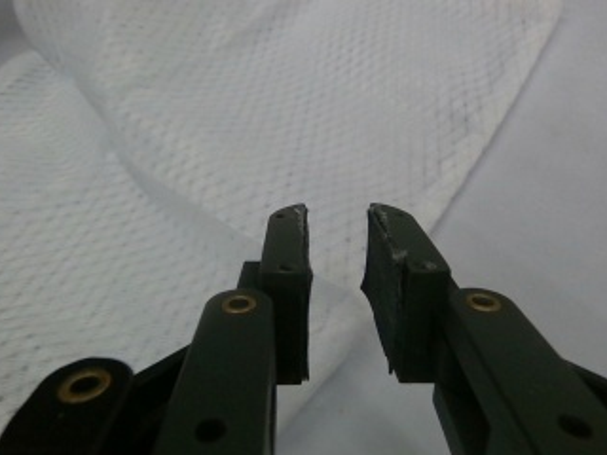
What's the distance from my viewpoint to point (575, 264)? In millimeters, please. about 144 mm
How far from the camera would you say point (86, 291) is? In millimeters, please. about 179 mm
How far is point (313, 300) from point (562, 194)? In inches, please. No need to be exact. about 4 in
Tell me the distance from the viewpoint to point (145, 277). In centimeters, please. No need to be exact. about 18 cm
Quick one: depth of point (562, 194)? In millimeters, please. about 159 mm
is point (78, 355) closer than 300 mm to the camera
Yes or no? yes
